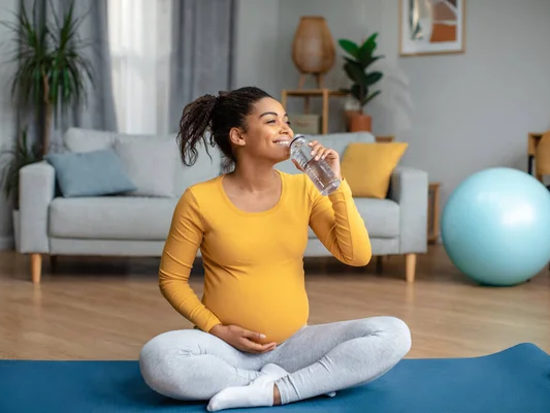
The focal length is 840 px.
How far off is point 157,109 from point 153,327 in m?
3.15

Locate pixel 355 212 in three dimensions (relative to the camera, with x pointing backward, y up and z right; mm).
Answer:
(-2101, -14, 202)

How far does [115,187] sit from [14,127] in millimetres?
1330

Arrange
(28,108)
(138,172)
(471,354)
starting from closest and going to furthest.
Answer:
(471,354) → (138,172) → (28,108)

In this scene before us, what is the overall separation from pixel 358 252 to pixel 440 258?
3081mm

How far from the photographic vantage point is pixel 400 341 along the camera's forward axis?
204 cm

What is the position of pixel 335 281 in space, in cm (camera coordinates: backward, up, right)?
(-427, -38, 31)

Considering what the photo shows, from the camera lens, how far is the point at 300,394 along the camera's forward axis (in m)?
2.02

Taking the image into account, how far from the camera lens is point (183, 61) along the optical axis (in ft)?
20.0

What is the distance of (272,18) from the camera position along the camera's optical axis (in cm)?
663

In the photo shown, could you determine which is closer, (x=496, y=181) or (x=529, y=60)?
(x=496, y=181)

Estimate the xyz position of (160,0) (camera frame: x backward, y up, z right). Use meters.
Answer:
(-5.99, 1.47, -0.82)

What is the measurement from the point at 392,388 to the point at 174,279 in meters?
0.64

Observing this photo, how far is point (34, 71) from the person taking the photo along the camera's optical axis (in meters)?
5.05

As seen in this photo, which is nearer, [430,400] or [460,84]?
[430,400]

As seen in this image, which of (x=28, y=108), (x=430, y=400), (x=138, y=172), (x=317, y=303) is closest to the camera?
(x=430, y=400)

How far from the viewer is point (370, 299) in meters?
3.76

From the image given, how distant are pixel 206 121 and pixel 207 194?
192 millimetres

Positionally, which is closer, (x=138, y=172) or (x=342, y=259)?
(x=342, y=259)

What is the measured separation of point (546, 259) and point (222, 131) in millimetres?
2415

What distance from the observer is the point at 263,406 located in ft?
6.61

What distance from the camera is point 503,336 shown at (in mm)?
3028

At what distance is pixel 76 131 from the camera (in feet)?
15.2
